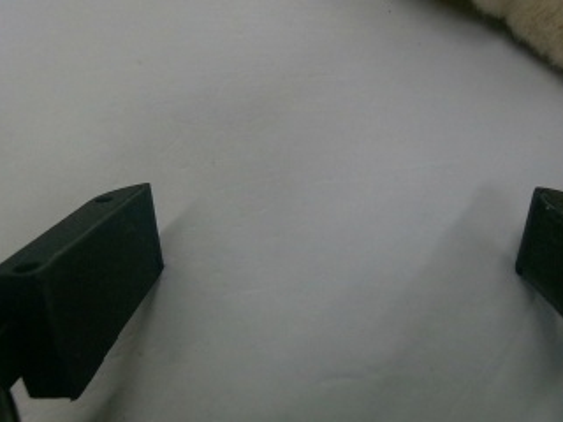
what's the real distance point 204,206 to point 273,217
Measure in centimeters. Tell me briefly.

Around 1.9 centimetres.

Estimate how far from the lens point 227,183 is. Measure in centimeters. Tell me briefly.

I'd estimate 10.9 centimetres.

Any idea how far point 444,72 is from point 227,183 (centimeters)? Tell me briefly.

It's about 8.0 centimetres.

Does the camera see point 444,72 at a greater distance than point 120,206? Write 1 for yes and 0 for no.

1

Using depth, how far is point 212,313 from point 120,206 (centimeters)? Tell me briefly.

I'd say 3.4 centimetres.

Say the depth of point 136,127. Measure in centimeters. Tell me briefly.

Roughly 11.8 centimetres.

